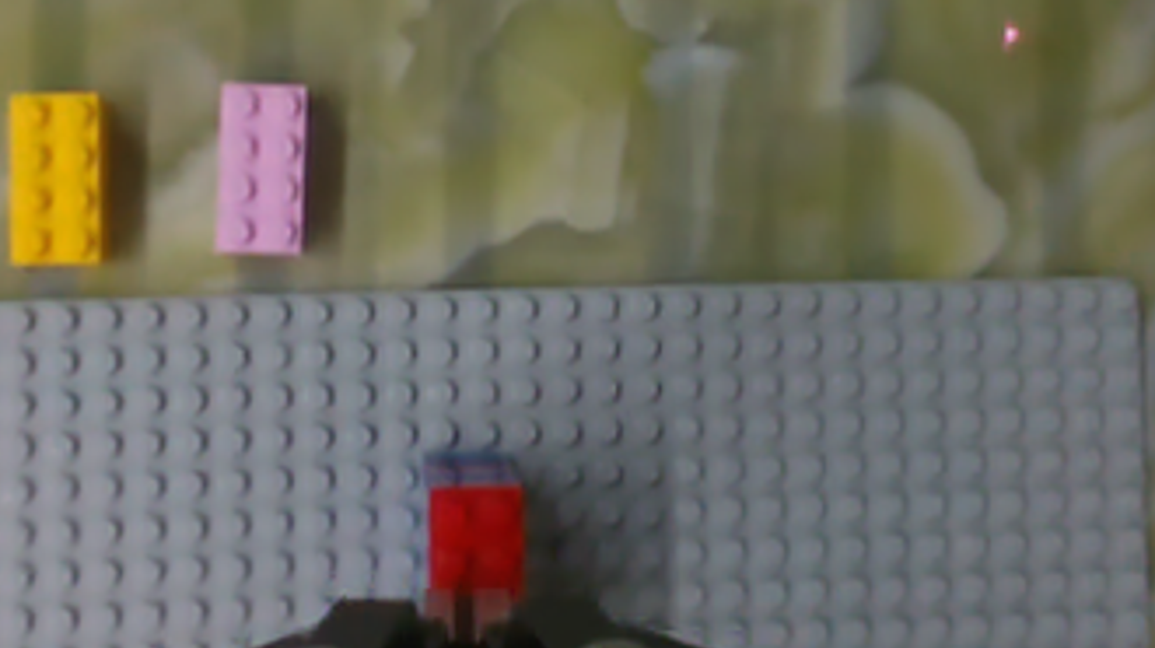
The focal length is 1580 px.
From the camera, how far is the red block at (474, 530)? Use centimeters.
26.5 cm.

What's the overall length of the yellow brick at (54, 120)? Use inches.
1.2 in.

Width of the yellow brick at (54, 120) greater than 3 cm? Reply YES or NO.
NO.

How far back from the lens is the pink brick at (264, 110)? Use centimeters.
29.5 cm.

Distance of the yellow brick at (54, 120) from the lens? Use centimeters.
29.1 cm.

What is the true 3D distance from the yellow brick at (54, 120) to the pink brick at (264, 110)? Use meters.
0.038 m.

